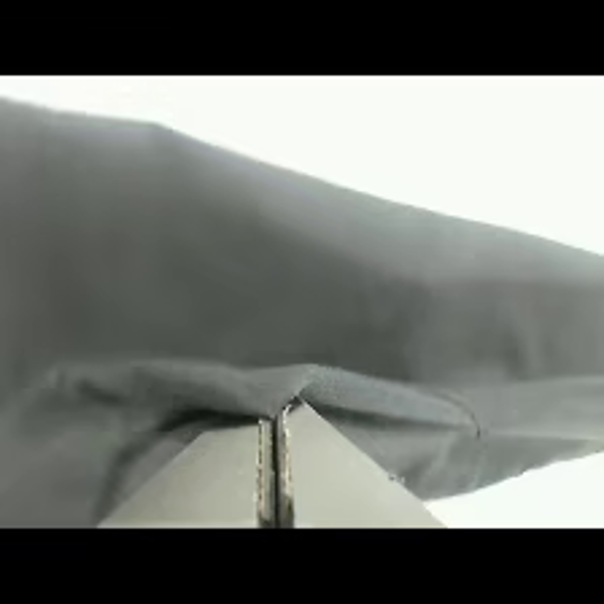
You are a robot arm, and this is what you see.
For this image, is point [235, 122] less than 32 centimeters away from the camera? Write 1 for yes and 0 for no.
1
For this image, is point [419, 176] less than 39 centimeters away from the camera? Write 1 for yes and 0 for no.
1
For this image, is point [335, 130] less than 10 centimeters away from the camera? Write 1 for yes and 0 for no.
0
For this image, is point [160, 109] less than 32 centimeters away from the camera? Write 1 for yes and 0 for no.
1
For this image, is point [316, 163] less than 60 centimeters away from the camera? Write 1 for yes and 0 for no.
1
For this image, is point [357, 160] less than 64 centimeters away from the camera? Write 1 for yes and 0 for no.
1
